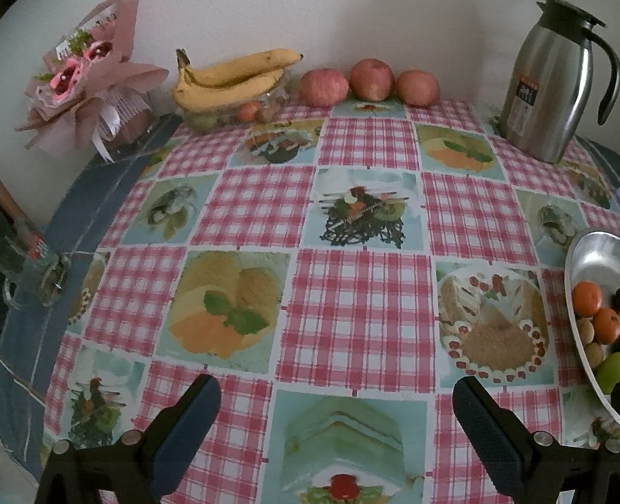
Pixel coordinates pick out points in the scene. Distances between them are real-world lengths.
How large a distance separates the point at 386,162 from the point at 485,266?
0.167m

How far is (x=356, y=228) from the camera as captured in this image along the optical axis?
0.892 feet

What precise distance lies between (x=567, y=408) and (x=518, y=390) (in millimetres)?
59

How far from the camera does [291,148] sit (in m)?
0.361

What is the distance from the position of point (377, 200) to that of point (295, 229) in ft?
0.295

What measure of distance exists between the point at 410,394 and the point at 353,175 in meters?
0.235

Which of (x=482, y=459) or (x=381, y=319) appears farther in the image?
(x=381, y=319)

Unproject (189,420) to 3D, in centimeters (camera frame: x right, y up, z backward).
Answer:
(-4.0, -5.2, -7.5)

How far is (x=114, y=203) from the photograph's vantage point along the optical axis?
37.0cm

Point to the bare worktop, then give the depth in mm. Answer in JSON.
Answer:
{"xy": [357, 315], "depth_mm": 221}

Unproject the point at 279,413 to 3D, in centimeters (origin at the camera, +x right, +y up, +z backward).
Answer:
(-2.4, -11.4, -18.2)

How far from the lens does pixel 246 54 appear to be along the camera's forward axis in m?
0.426

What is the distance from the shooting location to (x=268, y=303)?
238 millimetres

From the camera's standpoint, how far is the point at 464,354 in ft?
0.618

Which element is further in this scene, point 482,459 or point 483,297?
point 483,297

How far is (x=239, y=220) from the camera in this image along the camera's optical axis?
0.299 metres

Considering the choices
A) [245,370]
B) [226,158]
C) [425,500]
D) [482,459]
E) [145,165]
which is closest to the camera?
[482,459]

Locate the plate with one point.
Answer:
(611, 257)

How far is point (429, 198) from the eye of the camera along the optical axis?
0.284 metres
